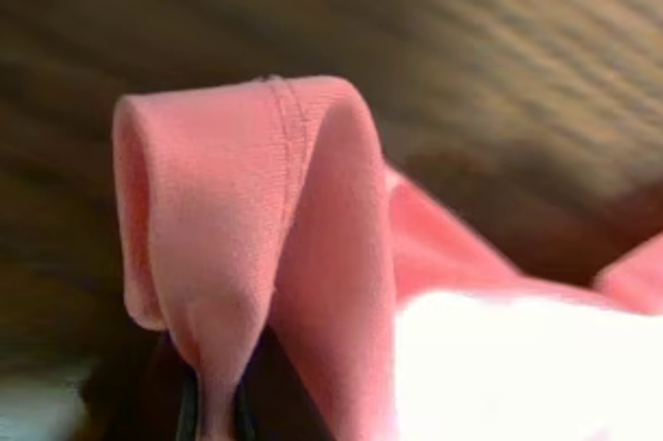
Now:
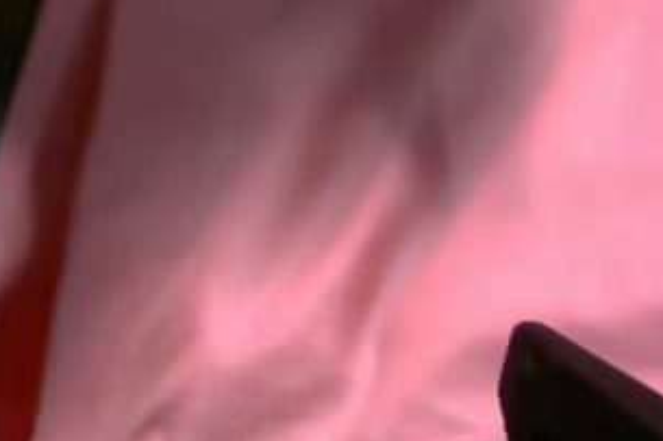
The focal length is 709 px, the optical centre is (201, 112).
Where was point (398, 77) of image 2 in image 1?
out of view
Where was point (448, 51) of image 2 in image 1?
out of view
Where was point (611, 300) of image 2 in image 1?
out of view
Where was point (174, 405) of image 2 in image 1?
out of view
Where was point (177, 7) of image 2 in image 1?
out of view
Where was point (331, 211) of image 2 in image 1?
out of view
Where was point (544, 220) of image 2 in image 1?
out of view
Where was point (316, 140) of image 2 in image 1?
out of view
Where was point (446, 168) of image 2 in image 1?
out of view
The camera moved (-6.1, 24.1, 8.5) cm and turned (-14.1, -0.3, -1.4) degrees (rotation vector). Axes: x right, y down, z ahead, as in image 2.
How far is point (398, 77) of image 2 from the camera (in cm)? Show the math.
Same point in image 1: out of view, so can't triangulate
Estimated depth ≈ 11.2 cm
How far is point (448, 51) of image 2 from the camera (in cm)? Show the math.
Same point in image 1: out of view, so can't triangulate
Estimated depth ≈ 11.4 cm
